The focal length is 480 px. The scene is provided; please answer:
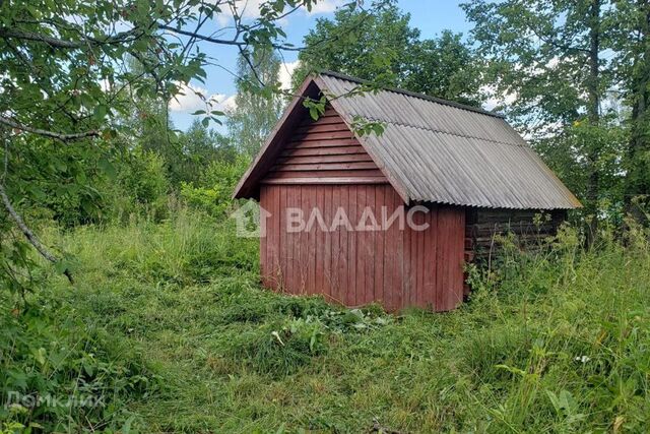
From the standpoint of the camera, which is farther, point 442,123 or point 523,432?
point 442,123

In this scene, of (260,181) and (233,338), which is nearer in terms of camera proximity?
(233,338)

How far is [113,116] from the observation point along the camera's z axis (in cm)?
299

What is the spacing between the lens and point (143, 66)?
267 centimetres

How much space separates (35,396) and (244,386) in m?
1.82

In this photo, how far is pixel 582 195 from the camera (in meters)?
12.8

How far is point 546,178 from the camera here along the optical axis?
32.4 feet

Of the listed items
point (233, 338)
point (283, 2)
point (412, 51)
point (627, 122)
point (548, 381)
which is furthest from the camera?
point (412, 51)

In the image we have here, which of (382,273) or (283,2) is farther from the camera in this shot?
(382,273)

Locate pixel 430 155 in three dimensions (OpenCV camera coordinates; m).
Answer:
(1.64, -0.97, 7.52)

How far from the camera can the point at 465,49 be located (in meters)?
19.2

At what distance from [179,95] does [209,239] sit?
25.7 feet

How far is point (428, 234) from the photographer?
6973 millimetres

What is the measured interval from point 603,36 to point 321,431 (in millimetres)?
12951

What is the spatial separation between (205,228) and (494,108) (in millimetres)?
9513

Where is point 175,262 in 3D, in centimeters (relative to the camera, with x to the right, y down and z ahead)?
(-282, 86, 909)

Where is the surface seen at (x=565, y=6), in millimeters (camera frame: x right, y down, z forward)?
(6373, -5578, 12797)

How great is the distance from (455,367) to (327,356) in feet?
4.93

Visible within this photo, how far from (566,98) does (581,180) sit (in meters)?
2.20

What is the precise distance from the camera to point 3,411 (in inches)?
98.9

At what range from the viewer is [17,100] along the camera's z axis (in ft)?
9.63

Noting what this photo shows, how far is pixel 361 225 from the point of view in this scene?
734cm

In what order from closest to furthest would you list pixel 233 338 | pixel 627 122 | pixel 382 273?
pixel 233 338 < pixel 382 273 < pixel 627 122
